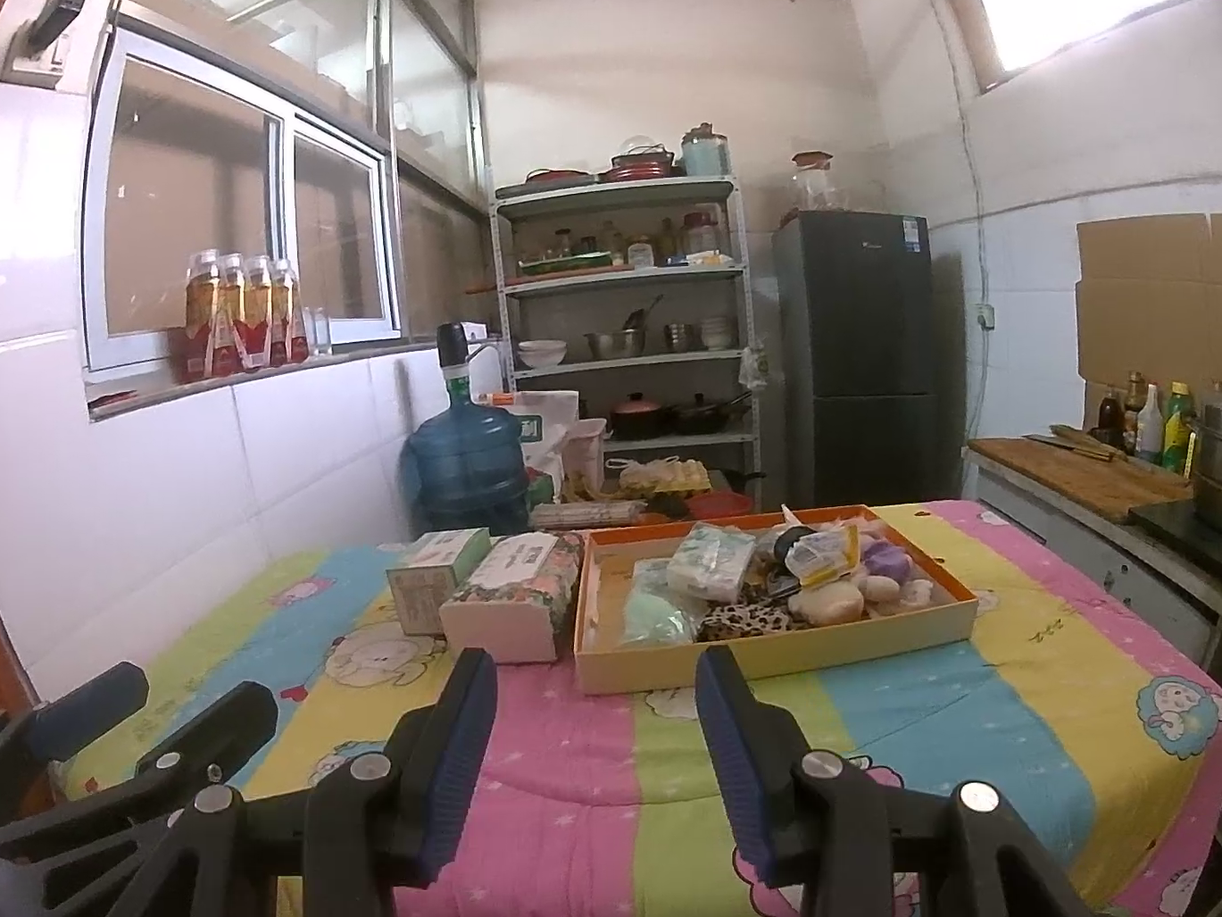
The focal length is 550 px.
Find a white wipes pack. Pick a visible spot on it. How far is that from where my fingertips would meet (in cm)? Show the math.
Where the fingertips would meet: pixel (605, 669), depth ≈ 12.9 cm
White wipes pack: pixel (707, 562), depth ≈ 41.6 cm
Ahead = object depth - fingertip depth = 41.6 - 12.9 = 28.7 cm
Right of the fingertips ≈ 8.1 cm
Down from the fingertips ≈ -0.3 cm
Distance = sqrt(ahead^2 + right^2 + down^2) = sqrt(28.7^2 + 8.1^2 + (-0.3)^2) = 29.8 cm
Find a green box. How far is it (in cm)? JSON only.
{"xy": [433, 579], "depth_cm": 44.0}
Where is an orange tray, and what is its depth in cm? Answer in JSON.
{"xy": [768, 648], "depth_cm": 34.4}
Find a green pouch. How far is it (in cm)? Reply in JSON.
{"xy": [649, 616], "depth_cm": 37.5}
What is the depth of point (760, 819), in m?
0.071
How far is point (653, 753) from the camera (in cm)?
29.8
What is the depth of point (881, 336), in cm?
182.1
